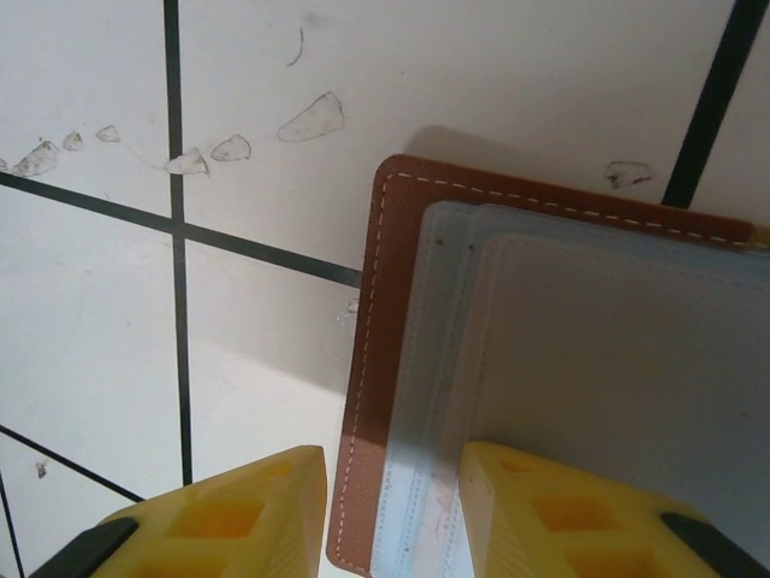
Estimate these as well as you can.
Would a move to the left bring the gripper in line with the pale inner layers at (602, 363)? Return a boolean. -> false
side-to-side offset of the open card holder at (375, 363) from fingertips -> It's 0.004 m left.
how far forward must the claw go to be level with the open card holder at (375, 363) -> 0.012 m forward.
In the gripper's own coordinates, how far up or down is the pale inner layers at (602, 363) from its approach axis? -> Approximately 0.029 m up.
